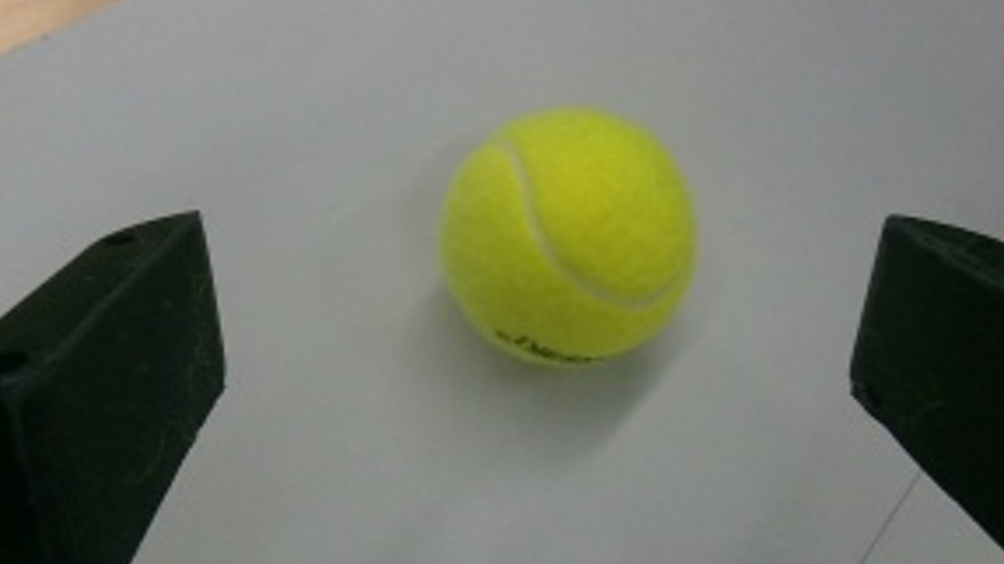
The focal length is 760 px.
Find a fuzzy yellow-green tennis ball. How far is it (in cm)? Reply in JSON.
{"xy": [568, 222], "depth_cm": 17.0}
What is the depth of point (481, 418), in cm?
20.6
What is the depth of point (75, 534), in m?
0.07
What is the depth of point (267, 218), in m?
0.23
